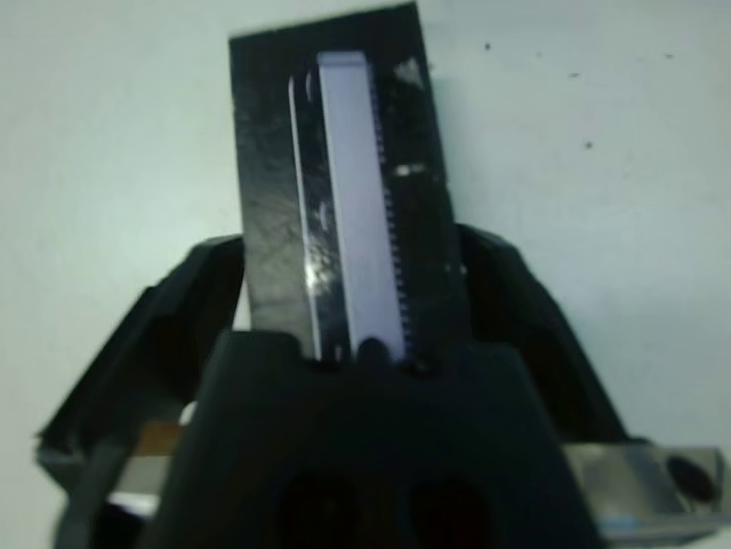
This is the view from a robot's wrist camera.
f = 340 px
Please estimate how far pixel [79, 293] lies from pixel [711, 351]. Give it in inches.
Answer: 9.3 inches.
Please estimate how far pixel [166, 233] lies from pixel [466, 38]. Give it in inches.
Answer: 5.5 inches.
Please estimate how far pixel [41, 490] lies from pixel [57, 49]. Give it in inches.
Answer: 7.2 inches.
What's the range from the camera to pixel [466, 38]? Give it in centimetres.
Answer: 13.1 centimetres.
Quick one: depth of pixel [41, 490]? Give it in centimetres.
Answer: 12.4 centimetres.
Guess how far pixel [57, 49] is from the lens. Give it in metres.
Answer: 0.142 metres.
